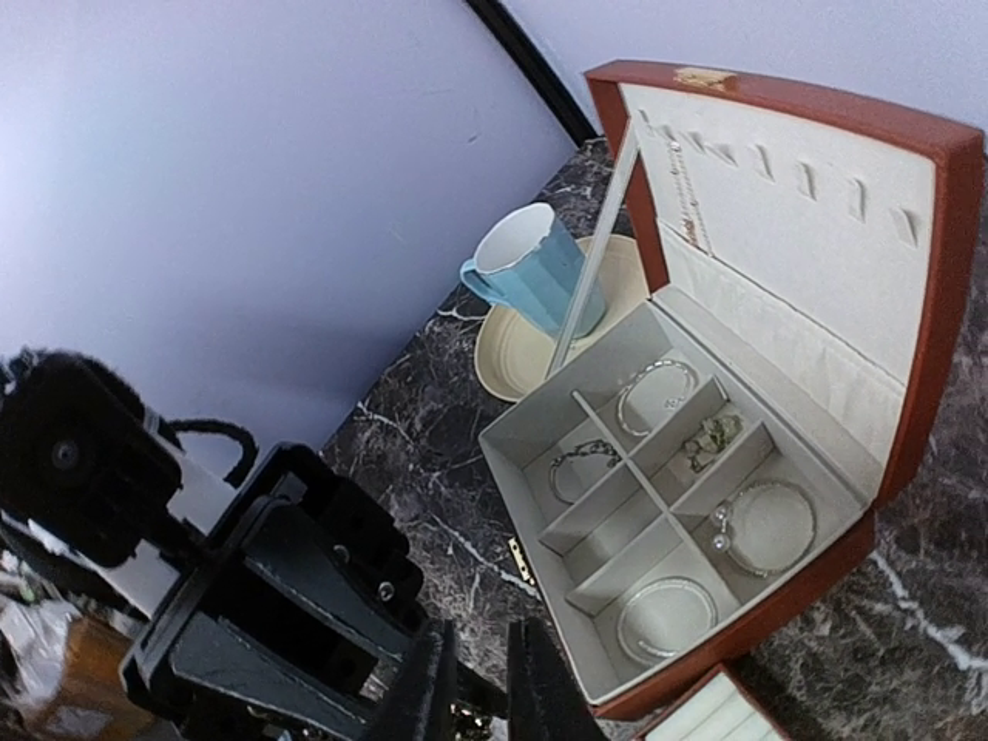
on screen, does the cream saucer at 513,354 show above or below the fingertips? The cream saucer at 513,354 appears above the fingertips in the frame.
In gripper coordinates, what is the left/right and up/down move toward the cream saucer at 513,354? Shift 3.2 cm right and 12.4 cm down.
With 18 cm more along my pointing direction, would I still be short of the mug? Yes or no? yes
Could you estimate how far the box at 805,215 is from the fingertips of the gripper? 20.5 cm from the fingertips.
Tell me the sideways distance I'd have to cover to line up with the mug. Estimate: 3.6 cm right.
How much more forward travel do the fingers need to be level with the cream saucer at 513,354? That'd be 42.0 cm.
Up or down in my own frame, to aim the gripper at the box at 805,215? It's up.
